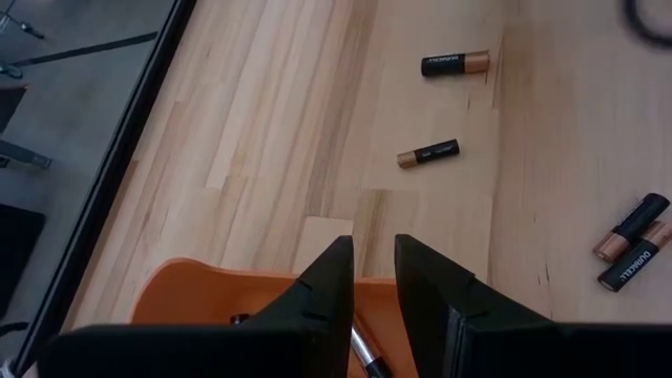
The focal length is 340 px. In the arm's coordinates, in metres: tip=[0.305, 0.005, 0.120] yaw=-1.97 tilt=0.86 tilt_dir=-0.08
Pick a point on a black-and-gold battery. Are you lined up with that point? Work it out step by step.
Black-and-gold battery: at (469, 62)
Where the gripper would land, going straight down: (424, 303)
Gap right in the image ≈ 0.055 m
Gap up in the image ≈ 0.163 m
Image right, in the arm's axes = (cos(yaw), sin(yaw)) = (cos(-1.97), sin(-1.97)) = (-0.389, -0.921)
Image up, in the arm's axes = (-sin(yaw), cos(yaw)) = (0.921, -0.389)
Move = gap right · image right + gap up · image up = 0.055 · (-0.389, -0.921) + 0.163 · (0.921, -0.389) = (0.129, -0.114) m
Target = tip + move = (0.305, 0.005) + (0.129, -0.114) = (0.434, -0.109) m
Distance to move = √(0.129² + (-0.114)²) = 0.172 m
Lined up (within 0.02 m)? 0.172 ≥ 0.02, so no
